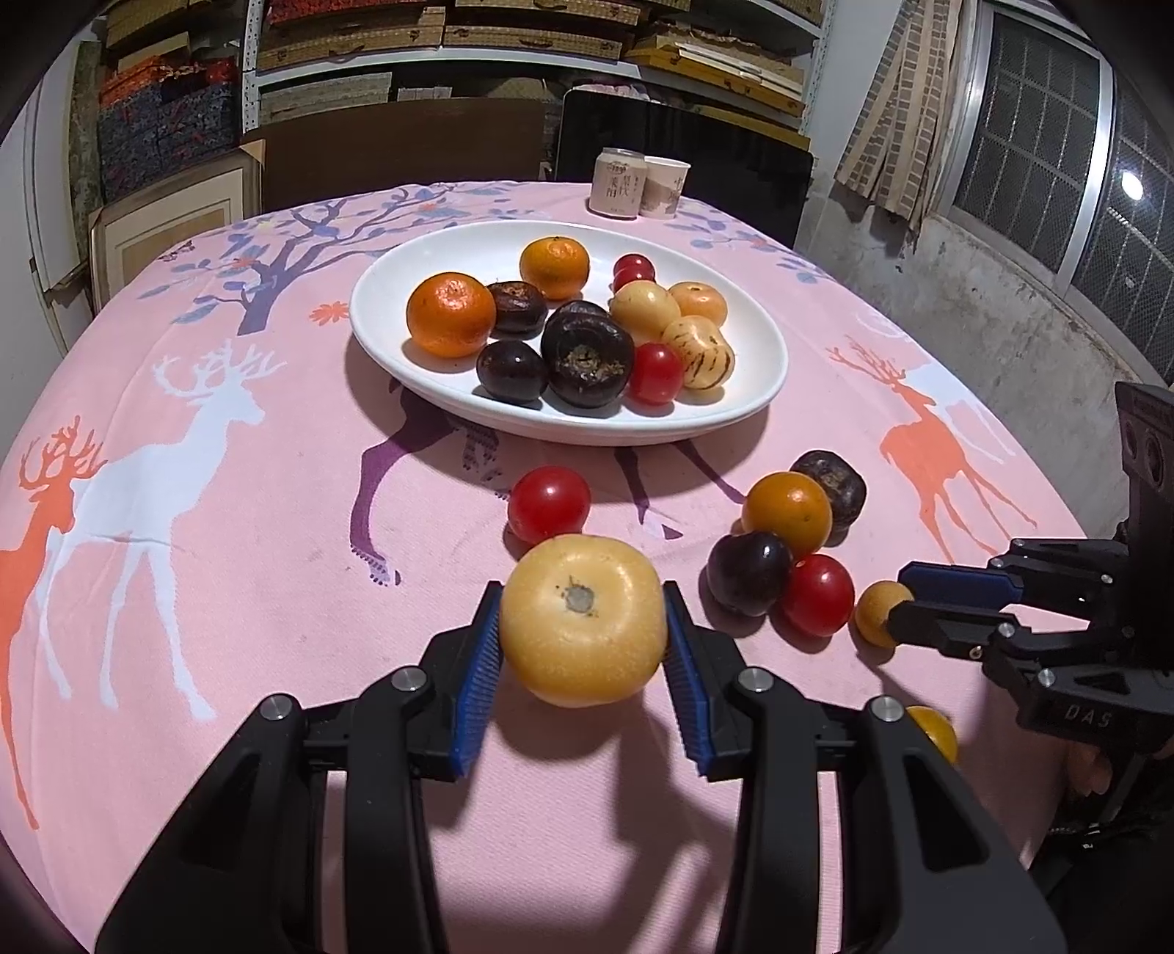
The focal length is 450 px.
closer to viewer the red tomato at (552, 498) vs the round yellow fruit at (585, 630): The round yellow fruit.
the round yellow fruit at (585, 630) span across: 1.5 inches.
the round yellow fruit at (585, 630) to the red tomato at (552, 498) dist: 2.6 inches.
